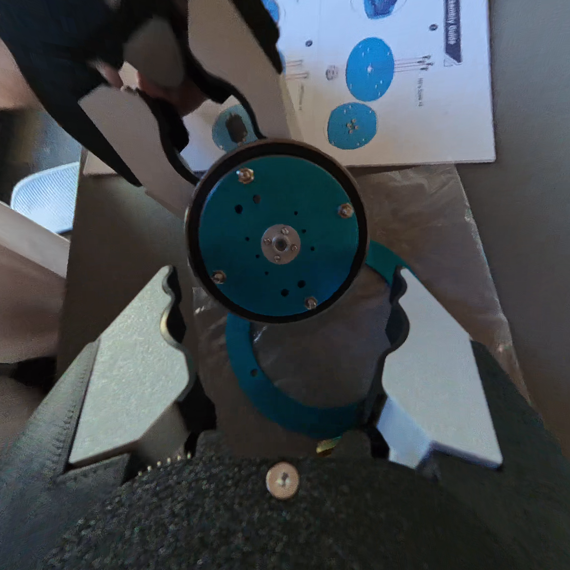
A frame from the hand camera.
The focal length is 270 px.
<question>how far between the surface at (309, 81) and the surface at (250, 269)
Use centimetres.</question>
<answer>15.4 cm</answer>
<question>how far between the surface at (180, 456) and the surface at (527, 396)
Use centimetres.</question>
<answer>16.5 cm</answer>
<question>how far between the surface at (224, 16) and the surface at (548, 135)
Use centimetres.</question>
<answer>18.7 cm</answer>
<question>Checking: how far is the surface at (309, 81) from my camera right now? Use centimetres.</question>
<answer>19.9 cm</answer>
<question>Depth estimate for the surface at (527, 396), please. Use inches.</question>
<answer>5.4 in</answer>
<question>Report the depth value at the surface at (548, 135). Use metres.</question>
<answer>0.162 m</answer>
